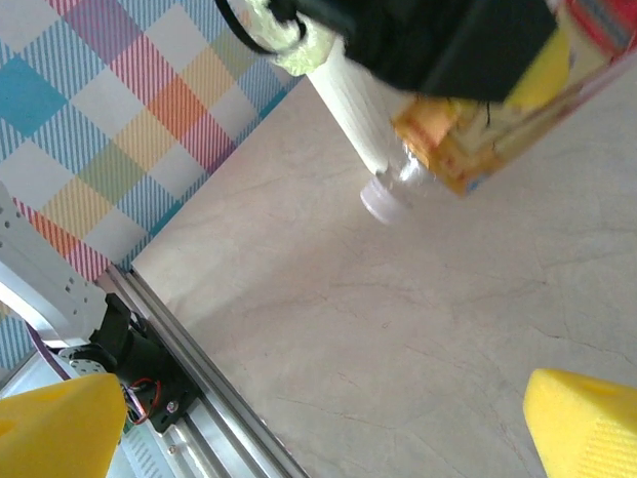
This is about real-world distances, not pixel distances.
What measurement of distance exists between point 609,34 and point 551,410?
0.174 m

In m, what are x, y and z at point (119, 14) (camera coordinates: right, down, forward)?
(-0.330, -0.372, 0.662)

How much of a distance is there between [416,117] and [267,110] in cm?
75.0

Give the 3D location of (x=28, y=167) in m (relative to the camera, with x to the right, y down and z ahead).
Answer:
(-0.472, -0.116, 0.647)

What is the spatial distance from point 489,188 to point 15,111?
0.698 m

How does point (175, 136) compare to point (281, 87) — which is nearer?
point (175, 136)

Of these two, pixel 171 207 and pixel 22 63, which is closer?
pixel 22 63

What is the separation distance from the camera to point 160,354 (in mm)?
532

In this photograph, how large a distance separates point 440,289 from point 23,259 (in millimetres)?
405

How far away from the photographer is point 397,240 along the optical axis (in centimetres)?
49.3

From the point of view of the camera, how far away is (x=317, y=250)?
1.794 ft

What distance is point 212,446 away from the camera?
446 mm

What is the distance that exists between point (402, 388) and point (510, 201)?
0.238 m

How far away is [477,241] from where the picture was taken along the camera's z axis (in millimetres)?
441

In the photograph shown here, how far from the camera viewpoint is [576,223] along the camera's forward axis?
40.0 centimetres

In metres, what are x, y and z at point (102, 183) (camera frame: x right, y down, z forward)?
(-0.395, -0.102, 0.729)

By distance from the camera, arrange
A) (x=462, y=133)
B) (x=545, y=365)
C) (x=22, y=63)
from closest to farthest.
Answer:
(x=462, y=133), (x=545, y=365), (x=22, y=63)

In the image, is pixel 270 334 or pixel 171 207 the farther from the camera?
pixel 171 207

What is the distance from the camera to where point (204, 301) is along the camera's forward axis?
0.596 m

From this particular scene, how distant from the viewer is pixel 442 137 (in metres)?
0.202

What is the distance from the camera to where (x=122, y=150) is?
73.4 centimetres

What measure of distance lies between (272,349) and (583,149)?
0.422 metres

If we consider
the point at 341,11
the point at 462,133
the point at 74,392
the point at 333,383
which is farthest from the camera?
the point at 333,383
